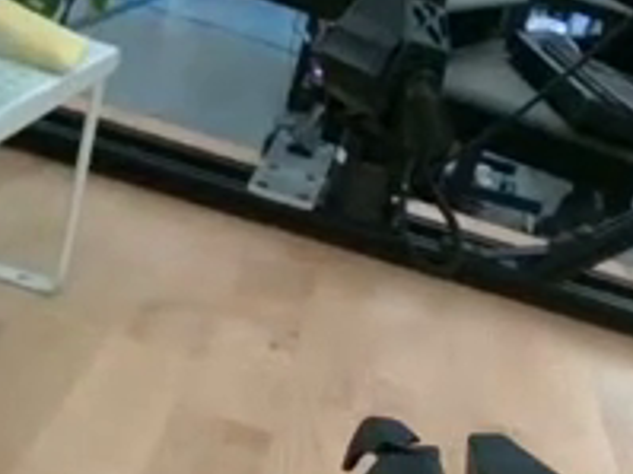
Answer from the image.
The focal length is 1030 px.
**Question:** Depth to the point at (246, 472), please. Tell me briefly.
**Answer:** That's 45.5 cm.

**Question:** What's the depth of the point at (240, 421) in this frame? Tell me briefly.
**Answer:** Maybe 49.4 cm.

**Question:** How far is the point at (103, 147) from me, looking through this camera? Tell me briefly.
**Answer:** It's 77.5 cm away.

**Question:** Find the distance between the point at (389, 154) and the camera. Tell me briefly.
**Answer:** The point at (389, 154) sits about 75.6 cm away.

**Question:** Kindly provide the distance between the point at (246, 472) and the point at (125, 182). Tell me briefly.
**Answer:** It's about 36.0 cm.

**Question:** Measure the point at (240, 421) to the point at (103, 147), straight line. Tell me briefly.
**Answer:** About 34.2 cm.

